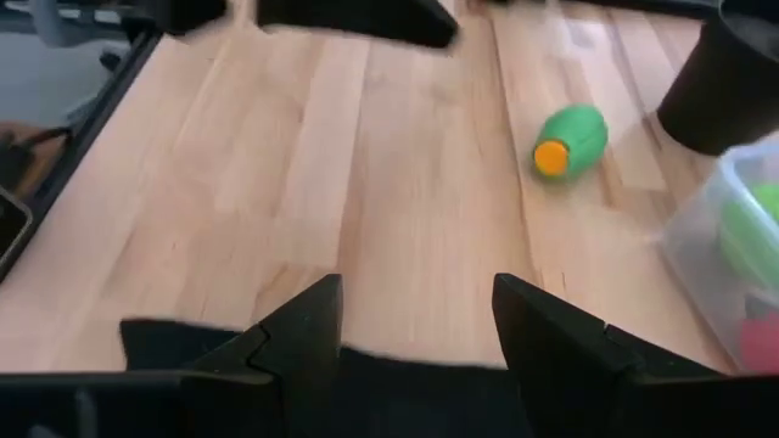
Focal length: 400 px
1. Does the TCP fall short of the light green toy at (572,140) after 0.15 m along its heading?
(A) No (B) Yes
(B)
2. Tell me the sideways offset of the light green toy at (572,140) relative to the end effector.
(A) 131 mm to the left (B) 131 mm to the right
(B)
